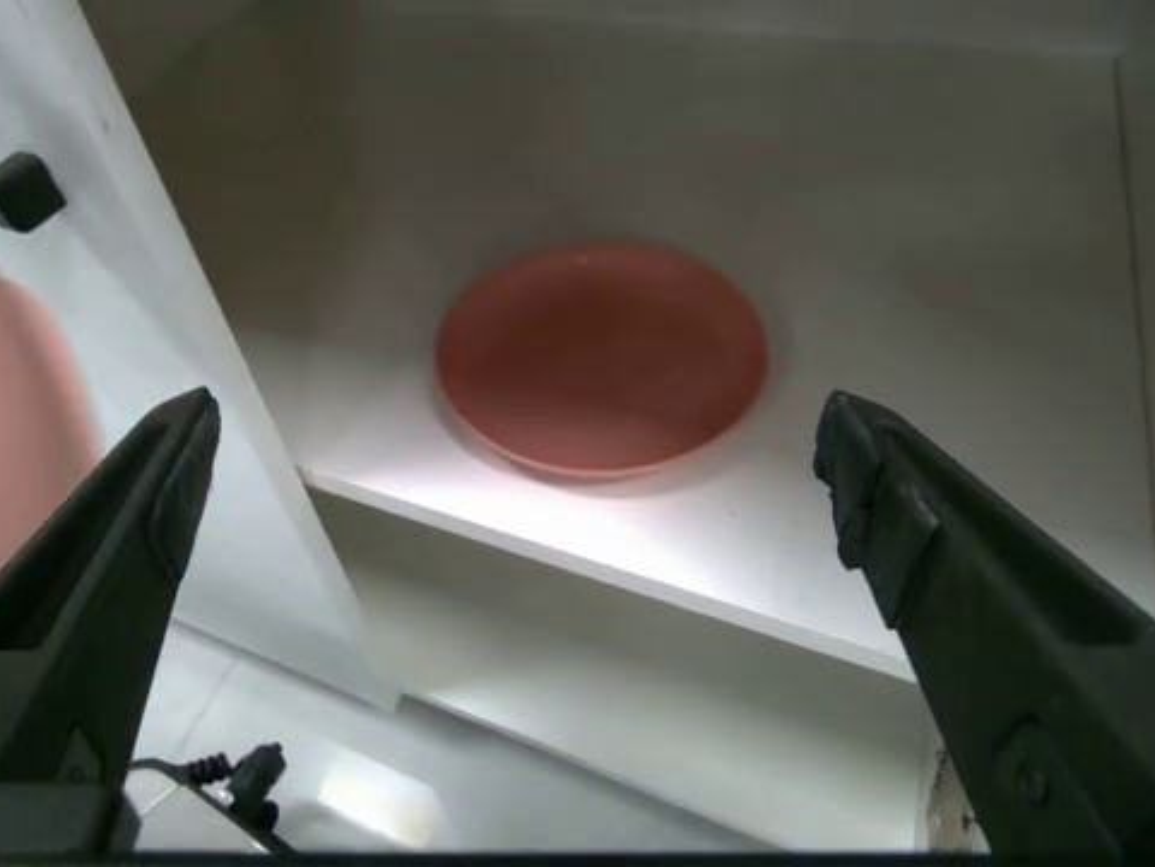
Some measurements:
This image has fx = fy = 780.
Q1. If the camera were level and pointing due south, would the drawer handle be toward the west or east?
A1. east

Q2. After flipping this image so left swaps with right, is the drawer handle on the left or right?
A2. right

